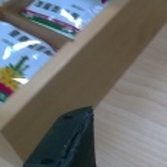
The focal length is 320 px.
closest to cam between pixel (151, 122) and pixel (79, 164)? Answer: Pixel (79, 164) is in front.
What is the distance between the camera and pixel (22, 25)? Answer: 258 mm or so.
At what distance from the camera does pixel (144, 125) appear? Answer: Its depth is about 264 mm.
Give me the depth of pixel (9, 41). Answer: Maybe 250 mm.
